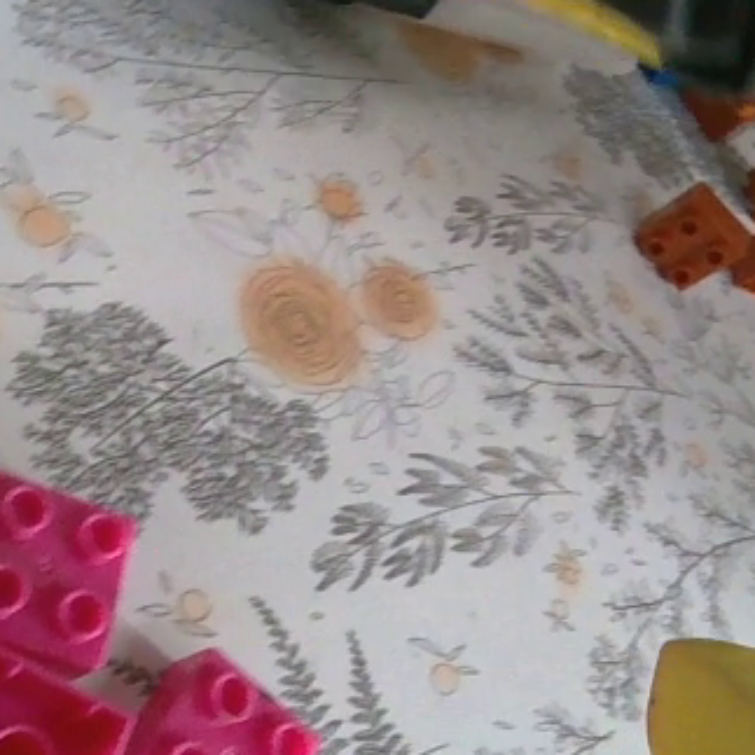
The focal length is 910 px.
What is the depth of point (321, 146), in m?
0.305
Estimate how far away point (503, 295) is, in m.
0.321
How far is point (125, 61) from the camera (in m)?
0.275
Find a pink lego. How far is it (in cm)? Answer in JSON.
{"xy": [29, 746], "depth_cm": 15.8}
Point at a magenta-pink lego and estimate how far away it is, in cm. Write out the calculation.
Pixel: (29, 587)
Edges: (13, 649), (53, 492)
Size in pixels = √((53 − 13)² + (649 − 492)²) = 162 px
True size ≈ 3.0 cm
Distance from the camera = focal length × true size ÷ size in pixels = 910 × 3.0 ÷ 162 = 16.9 cm
